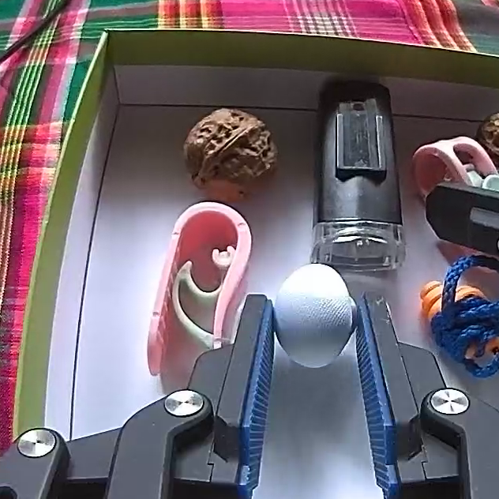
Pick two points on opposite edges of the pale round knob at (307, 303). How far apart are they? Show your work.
True size ≈ 2.3 cm
Endpoints: (292, 273), (335, 359)
Apparent size = √((335 - 292)² + (359 - 273)²) = 96 px
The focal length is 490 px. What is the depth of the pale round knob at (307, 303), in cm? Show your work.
Distance = focal length × true size / apparent size = 490 × 2.3 / 96 = 11.7 cm
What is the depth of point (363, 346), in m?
0.10
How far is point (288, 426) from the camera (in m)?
0.12
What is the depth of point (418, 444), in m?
0.07
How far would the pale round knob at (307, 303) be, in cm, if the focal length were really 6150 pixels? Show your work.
Distance = focal length × true size / apparent size = 6150 × 2.3 / 96 = 147.3 cm
